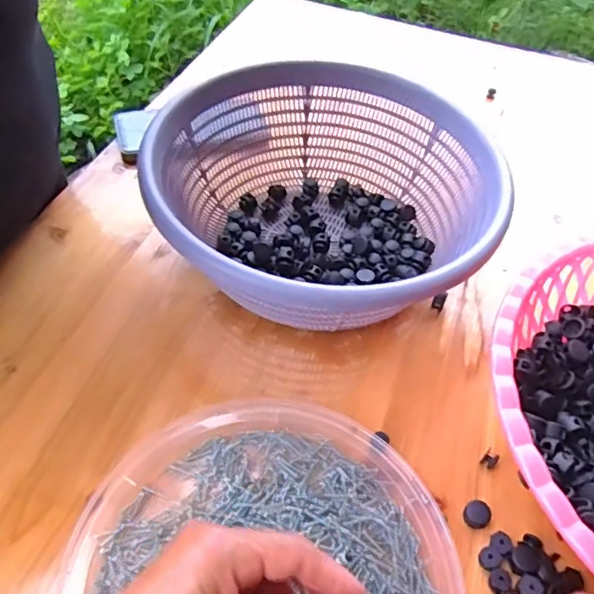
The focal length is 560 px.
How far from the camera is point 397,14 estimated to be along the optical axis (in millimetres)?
2122

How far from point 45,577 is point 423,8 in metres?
2.447

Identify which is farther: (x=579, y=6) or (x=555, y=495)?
(x=579, y=6)

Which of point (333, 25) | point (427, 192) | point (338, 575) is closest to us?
point (338, 575)

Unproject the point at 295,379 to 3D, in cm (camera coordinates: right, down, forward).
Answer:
(-0.1, 6.6, 44.7)

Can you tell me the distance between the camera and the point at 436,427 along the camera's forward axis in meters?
0.427

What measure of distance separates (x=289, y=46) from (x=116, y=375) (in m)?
0.560

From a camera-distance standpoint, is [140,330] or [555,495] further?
[140,330]

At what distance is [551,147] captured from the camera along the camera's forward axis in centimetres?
66.9

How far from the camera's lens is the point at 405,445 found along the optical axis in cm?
41.8

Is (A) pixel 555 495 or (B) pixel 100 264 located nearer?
(A) pixel 555 495

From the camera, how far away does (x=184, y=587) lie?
0.226 metres

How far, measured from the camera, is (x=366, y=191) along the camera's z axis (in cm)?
56.4

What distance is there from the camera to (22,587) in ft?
1.131

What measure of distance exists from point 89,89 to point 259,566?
203.0 centimetres

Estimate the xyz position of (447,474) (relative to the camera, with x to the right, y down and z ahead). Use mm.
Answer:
(109, 128, 403)

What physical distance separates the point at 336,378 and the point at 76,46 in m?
2.109

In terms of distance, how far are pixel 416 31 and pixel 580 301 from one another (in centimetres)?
53.9

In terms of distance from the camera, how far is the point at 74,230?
1.725 feet

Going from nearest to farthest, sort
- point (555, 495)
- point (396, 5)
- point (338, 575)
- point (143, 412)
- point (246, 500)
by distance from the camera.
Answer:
point (338, 575) < point (555, 495) < point (246, 500) < point (143, 412) < point (396, 5)

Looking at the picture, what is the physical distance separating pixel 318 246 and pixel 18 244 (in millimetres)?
273

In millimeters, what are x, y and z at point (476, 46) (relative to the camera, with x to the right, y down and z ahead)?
(252, -350, 784)

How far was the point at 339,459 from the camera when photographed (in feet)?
1.289
